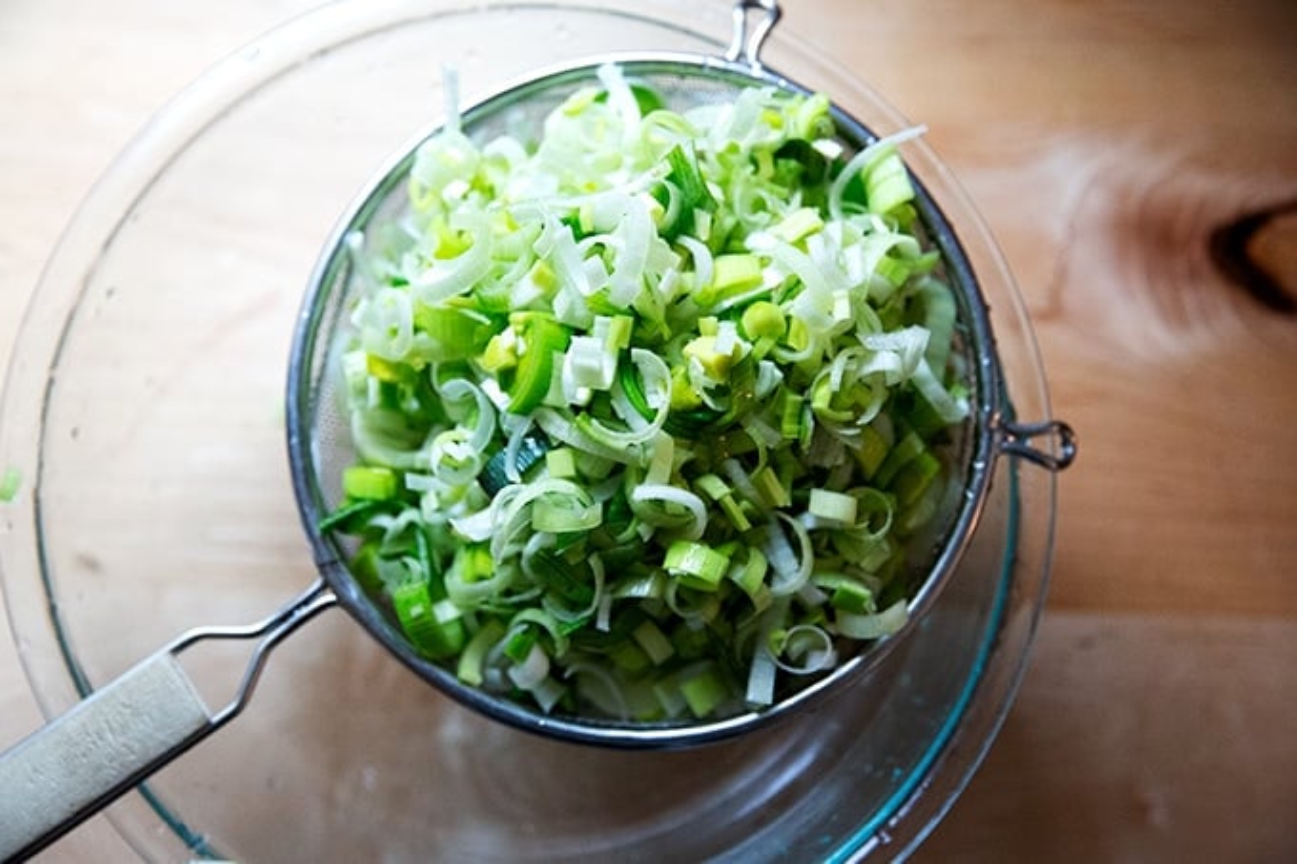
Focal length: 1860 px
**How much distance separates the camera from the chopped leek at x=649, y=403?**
Roughly 47.3 cm

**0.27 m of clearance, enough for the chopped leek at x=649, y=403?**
Yep

